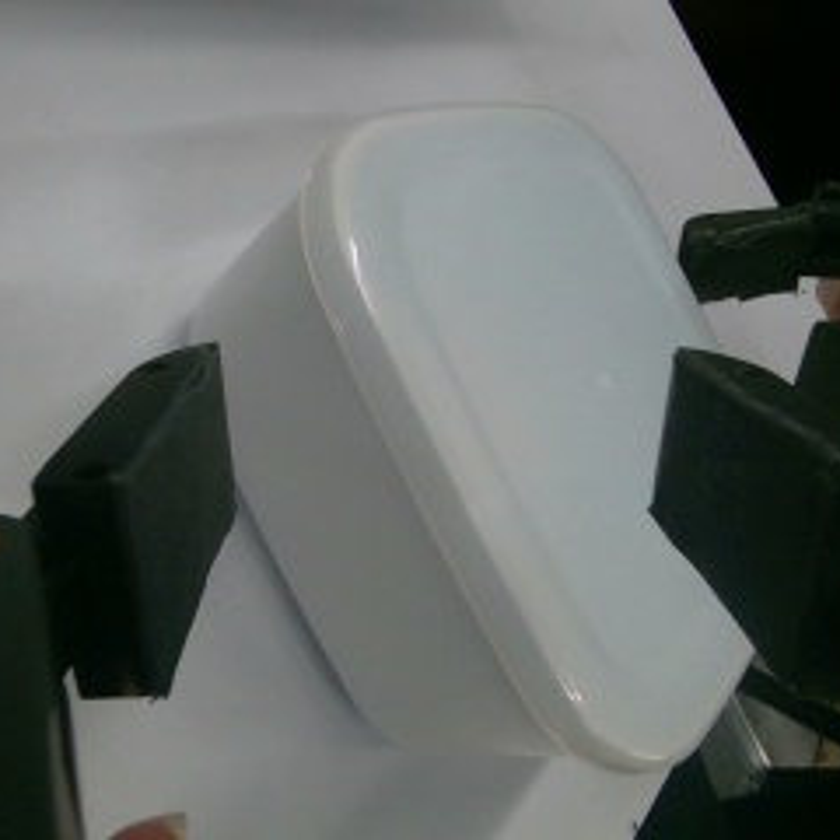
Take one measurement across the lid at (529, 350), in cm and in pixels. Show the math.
True size ~ 13.4 cm
Endpoints: (411, 112), (713, 717)
Size in the image = sqrt((713 - 411)**2 + (717 - 112)**2) = 676 px
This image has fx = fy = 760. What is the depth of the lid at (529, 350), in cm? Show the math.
Depth = focal length * true size / size in the image = 760 * 13.4 / 676 = 15.1 cm
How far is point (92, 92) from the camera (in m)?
0.175
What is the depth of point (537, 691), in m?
0.130
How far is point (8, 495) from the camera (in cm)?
13.4
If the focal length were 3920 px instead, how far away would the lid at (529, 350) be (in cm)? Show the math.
Depth = focal length * true size / size in the image = 3920 * 13.4 / 676 = 77.7 cm
